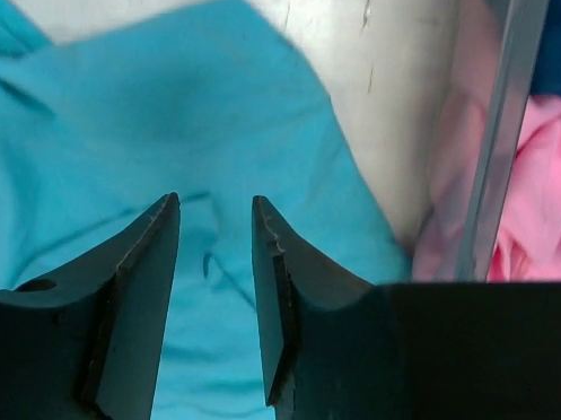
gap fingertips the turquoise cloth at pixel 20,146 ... 11.7 centimeters.
